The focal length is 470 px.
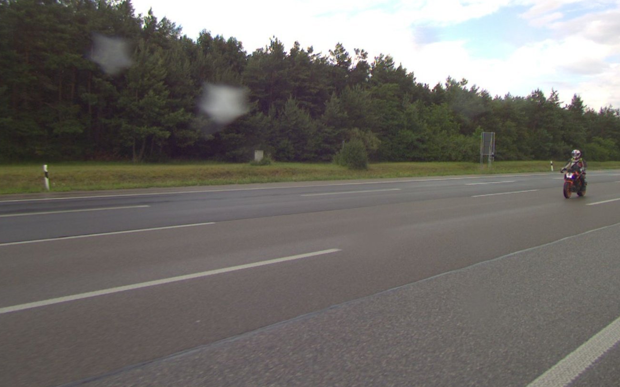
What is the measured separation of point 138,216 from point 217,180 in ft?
41.3

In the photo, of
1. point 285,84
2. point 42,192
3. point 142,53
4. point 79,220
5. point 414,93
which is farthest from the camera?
point 414,93

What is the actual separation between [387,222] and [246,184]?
12.7m

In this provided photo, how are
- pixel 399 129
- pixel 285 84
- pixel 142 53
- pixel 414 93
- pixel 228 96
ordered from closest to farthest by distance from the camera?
pixel 142 53, pixel 228 96, pixel 285 84, pixel 399 129, pixel 414 93

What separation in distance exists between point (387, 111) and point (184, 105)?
27000mm

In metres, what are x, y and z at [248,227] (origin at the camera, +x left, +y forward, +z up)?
(1.24, 9.37, -0.65)

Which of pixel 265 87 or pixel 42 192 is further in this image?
pixel 265 87

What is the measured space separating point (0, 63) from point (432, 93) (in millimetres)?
62479

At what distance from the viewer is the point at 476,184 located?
23.9 metres

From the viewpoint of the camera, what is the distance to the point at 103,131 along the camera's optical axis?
1517 inches

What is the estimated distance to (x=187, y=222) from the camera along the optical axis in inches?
398

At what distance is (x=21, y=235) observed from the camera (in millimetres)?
8150

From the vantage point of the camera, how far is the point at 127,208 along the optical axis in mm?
12212

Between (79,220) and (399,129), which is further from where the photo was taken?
(399,129)

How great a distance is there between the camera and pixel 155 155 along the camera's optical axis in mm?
34845

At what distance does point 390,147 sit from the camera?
54.3 metres

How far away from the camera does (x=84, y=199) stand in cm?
1397

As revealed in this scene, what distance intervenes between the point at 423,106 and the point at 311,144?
22279mm

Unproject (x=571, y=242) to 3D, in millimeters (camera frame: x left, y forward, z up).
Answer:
(-4387, 8363, -768)

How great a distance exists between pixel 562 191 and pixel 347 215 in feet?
40.9

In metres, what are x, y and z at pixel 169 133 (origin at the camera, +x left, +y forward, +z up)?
(11.65, 38.06, 4.79)

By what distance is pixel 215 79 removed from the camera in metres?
41.8

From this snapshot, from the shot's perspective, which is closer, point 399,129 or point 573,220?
point 573,220
